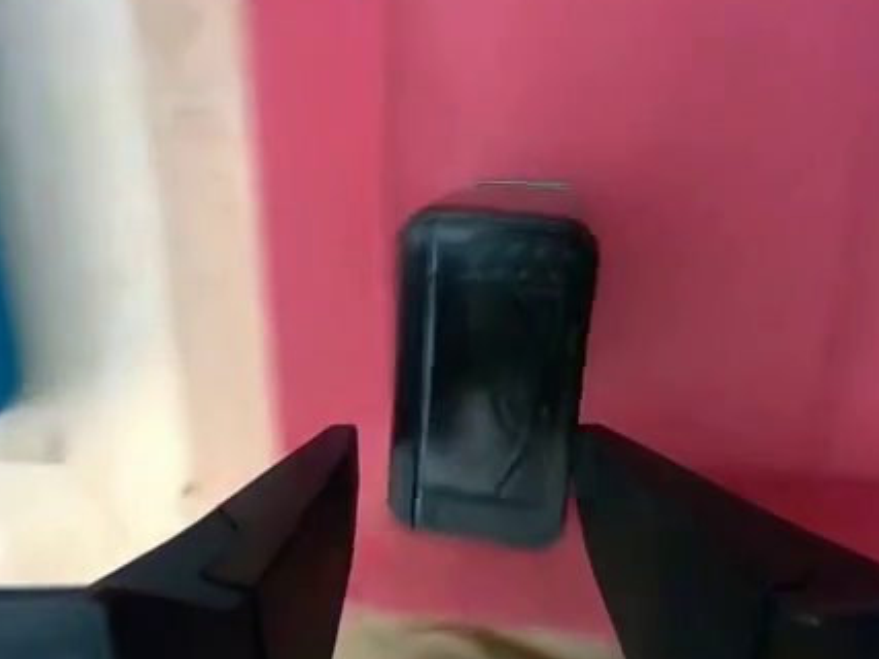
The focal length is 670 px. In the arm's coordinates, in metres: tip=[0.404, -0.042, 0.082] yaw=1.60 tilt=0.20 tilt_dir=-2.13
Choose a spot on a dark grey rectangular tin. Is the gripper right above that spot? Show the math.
Dark grey rectangular tin: pixel (493, 373)
Going straight down, the gripper lands at: (461, 464)
Gap right in the image ~ 0.005 m
Gap up in the image ~ 0.016 m
Image right, in the arm's axes = (cos(yaw), sin(yaw)) = (cos(1.60), sin(1.60)) = (-0.029, 1.000)
Image up, in the arm's axes = (-sin(yaw), cos(yaw)) = (-1.000, -0.029)
Move = gap right * image right + gap up * image up = 0.005 * (-0.029, 1.000) + 0.016 * (-1.000, -0.029) = (-0.016, 0.005) m
New position = tip + move = (0.404, -0.042) + (-0.016, 0.005) = (0.388, -0.037) m
Distance to move = sqrt((-0.016)**2 + 0.005**2) = 0.017 m
Lined up (within 0.02 m)? 0.017 < 0.02, so yes
